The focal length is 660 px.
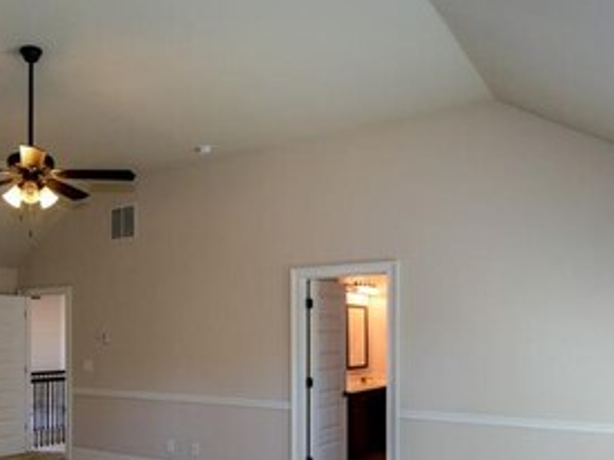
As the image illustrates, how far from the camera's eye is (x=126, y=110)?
5.04 m

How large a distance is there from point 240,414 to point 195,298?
4.08ft

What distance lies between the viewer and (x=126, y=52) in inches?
159

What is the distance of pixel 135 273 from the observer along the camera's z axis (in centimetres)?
700

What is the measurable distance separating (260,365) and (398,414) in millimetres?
1359

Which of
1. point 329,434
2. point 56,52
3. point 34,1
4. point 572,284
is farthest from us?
point 329,434

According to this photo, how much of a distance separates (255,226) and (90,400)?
9.34 ft

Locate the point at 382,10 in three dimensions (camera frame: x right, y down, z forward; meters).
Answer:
(0.35, -1.16, 3.88)

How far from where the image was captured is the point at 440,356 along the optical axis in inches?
220

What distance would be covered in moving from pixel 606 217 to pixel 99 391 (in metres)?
5.04

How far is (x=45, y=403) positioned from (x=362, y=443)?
4.81m

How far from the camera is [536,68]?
4378mm

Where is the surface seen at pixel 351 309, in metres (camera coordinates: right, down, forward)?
(0.47, 0.96, 8.15)

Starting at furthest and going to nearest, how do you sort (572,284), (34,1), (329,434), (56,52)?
(329,434), (572,284), (56,52), (34,1)

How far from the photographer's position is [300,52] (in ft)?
14.2

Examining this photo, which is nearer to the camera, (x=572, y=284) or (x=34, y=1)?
(x=34, y=1)

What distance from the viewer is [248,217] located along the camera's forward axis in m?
6.48

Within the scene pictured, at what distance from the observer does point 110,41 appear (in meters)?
3.86

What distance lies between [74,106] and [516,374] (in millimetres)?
3868

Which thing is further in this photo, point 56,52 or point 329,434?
point 329,434

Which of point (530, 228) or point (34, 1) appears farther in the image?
point (530, 228)

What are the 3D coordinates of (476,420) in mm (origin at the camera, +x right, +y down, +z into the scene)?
(1246, 1487, 5439)

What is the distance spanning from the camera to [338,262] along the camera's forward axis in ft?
19.8
